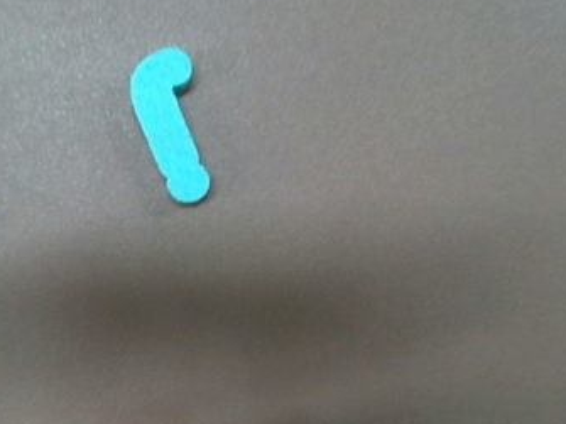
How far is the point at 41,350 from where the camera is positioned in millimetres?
146

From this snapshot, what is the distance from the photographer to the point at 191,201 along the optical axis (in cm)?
15.2

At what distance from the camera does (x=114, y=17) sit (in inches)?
5.83

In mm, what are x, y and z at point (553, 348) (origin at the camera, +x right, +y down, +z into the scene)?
(68, 35, 172)

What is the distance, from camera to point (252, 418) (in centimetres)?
15.6

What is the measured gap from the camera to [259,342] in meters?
0.16

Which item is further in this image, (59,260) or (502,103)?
(502,103)

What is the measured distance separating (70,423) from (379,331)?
7.8cm

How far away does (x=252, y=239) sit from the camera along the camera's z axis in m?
0.15

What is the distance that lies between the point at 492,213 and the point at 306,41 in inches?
2.42

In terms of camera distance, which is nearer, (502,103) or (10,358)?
(10,358)

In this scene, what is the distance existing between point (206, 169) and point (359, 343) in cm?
5.6

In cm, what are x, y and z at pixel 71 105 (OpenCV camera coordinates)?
(-4.8, -2.4, 14.6)

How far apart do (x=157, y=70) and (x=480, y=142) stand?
7.9 centimetres

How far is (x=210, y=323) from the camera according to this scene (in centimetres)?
15.4

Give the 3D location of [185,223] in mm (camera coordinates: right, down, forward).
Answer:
(-23, 3, 152)

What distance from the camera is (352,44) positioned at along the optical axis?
0.16m

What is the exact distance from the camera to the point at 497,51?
167mm

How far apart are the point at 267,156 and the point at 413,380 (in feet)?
0.22

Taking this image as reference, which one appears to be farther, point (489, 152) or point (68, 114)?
point (489, 152)

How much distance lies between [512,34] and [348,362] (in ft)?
0.29
